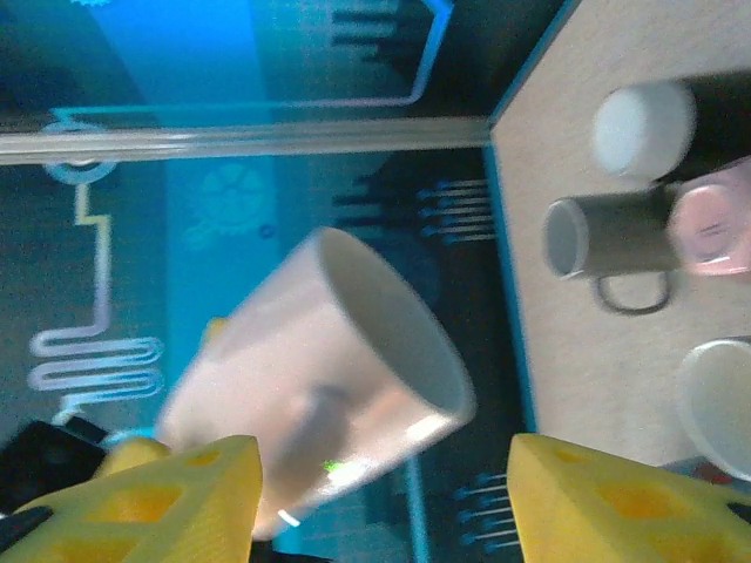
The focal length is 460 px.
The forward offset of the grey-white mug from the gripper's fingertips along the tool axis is 11.8 inches.
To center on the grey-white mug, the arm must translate right.
